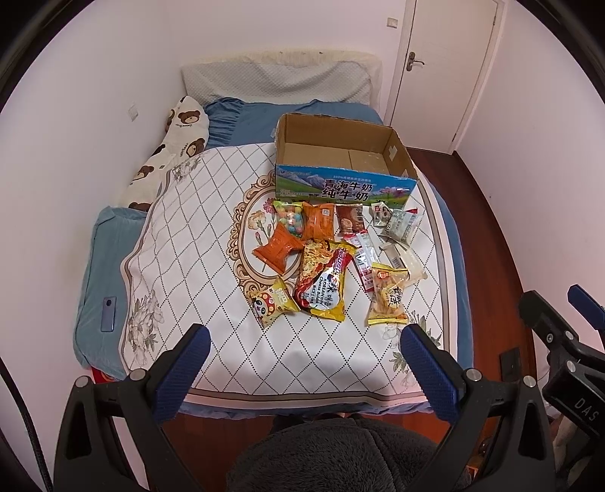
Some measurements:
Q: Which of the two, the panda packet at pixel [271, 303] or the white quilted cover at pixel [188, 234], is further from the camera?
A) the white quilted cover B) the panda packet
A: A)
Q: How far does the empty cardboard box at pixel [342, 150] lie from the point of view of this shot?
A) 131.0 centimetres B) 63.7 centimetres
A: B)
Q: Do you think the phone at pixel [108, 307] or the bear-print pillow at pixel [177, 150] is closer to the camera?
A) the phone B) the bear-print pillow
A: A)
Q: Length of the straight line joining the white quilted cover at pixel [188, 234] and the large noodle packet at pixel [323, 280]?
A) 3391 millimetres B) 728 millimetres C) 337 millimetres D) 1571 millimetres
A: C)
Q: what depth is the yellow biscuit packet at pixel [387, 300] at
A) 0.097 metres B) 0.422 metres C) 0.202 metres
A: B)
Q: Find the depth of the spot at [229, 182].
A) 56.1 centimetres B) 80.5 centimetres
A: A)
